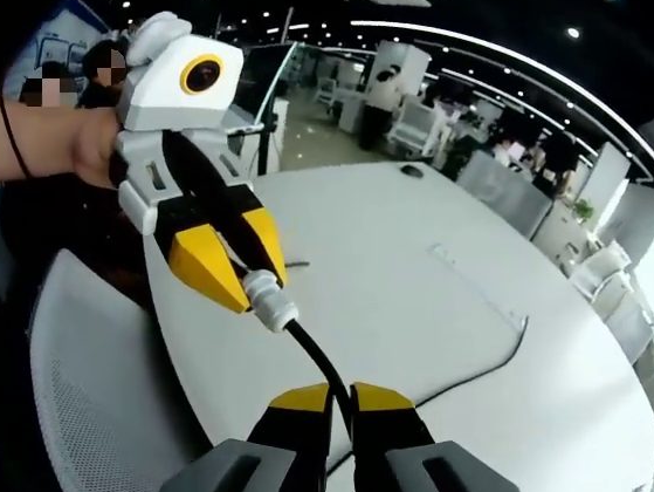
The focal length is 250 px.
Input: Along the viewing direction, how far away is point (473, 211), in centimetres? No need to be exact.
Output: 84 centimetres.
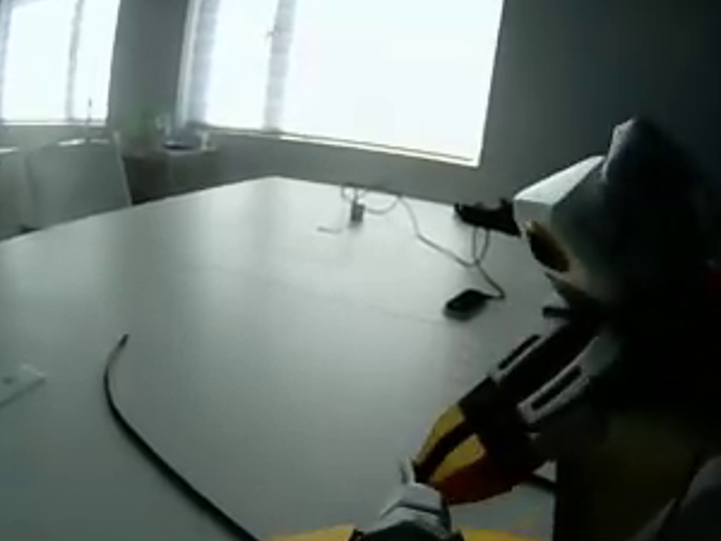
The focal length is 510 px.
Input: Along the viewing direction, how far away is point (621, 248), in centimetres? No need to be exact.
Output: 18 centimetres.
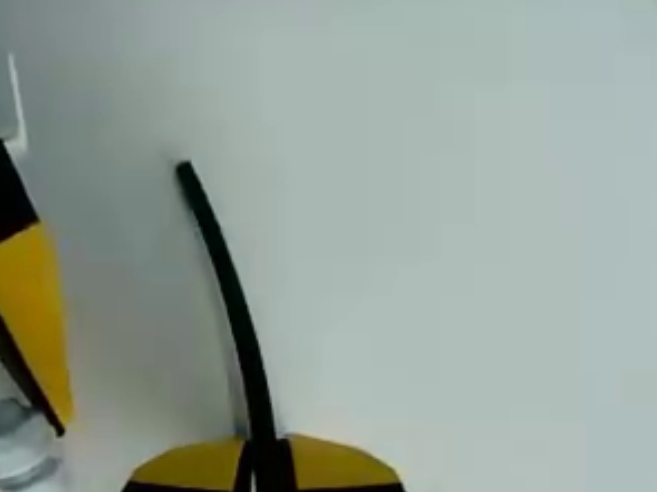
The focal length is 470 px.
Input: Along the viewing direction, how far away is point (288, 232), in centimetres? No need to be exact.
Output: 16 centimetres.
